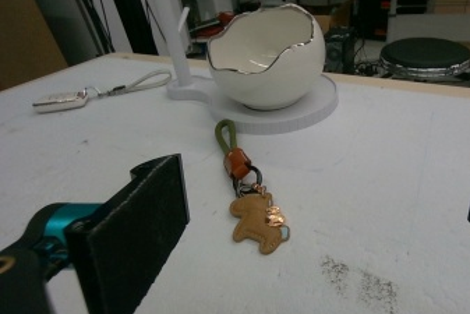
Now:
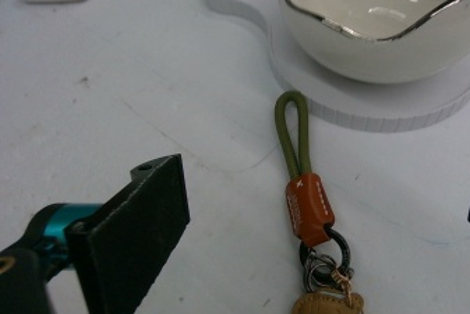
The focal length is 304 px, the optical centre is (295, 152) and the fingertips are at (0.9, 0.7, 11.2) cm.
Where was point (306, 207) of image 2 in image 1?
[234, 160]
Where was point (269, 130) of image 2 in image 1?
[212, 142]
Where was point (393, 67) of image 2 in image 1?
[277, 88]
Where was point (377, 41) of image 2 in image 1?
[261, 72]
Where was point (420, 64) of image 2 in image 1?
[292, 85]
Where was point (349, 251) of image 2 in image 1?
[261, 175]
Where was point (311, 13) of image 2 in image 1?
[228, 68]
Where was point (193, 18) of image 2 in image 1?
[160, 105]
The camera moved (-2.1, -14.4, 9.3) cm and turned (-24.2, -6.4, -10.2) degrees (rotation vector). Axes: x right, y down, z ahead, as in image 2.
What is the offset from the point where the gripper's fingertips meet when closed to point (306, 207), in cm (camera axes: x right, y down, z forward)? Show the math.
Match in image 1: (234, 160)
Lens distortion: small
Without the rotation = (234, 160) rotated by (24.2, 6.4, 10.2) degrees = (277, 17)
Shift in y = 17 − 207 = -190 px
Pixels from centre = 17 − 152 = -135 px
Depth = (focal length × move down − pixels from centre × move ahead) ÷ shift = (304 × (-14.4) − (-135) × 9.3) ÷ (-190) = (-4377.6 − (-1255.5)) ÷ (-190) = -3122.1 ÷ (-190) = 16.4 cm
Right of the camera = (x − centre x) × depth ÷ focal length = (306 − 295) × 16.4 ÷ 304 = 0.6 cm
Down from the camera = (y − centre y) × depth ÷ focal length = (207 − 152) × 16.4 ÷ 304 = 3.0 cm
From the fingertips = (right, down, depth) − fingertips = (0.6, 3.0, 16.4) − (0.9, 0.7, 11.2) = (-0.3, 2.3, 5.2) cm
Between the fingers? no
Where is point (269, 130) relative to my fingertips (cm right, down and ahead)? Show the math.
Match in image 1: (212, 142)
Lens distortion: small
Without the rotation = (212, 142) rotated by (24.2, 6.4, 10.2) degrees = (256, -8)
Shift in y = -8 − 130 = -138 px
Pixels from centre = -8 − 152 = -160 px
Depth = (focal length × move down − pixels from centre × move ahead) ÷ shift = (304 × (-14.4) − (-160) × 9.3) ÷ (-138) = (-4377.6 − (-1488)) ÷ (-138) = -2889.6 ÷ (-138) = 20.9 cm
Right of the camera = (x − centre x) × depth ÷ focal length = (269 − 295) × 20.9 ÷ 304 = -1.8 cm
Down from the camera = (y − centre y) × depth ÷ focal length = (130 − 152) × 20.9 ÷ 304 = -1.5 cm
From the fingertips = (right, down, depth) − fingertips = (-1.8, -1.5, 20.9) − (0.9, 0.7, 11.2) = (-2.7, -2.2, 9.7) cm
Between the fingers? no
